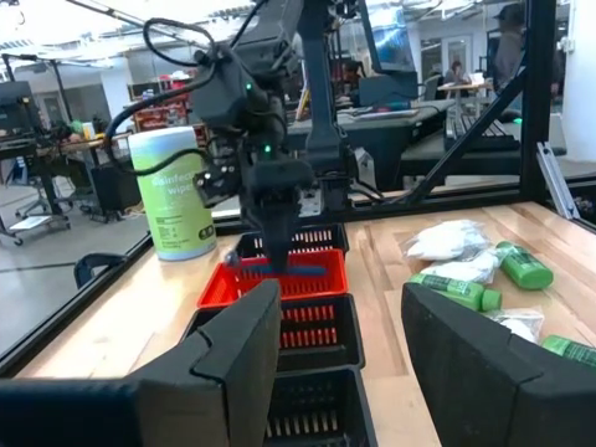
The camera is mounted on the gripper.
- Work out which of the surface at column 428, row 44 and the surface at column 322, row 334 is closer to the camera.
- The surface at column 322, row 334.
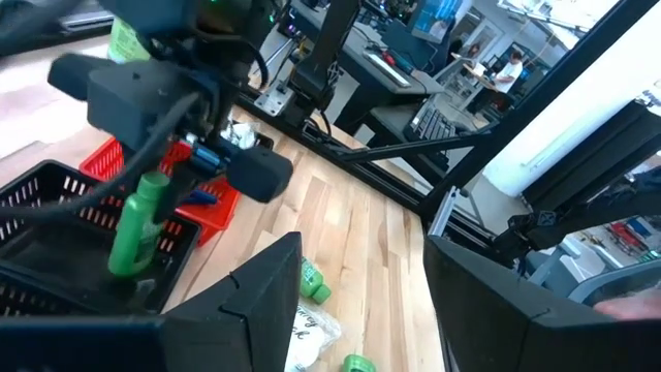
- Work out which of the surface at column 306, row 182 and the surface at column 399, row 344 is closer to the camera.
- The surface at column 399, row 344.
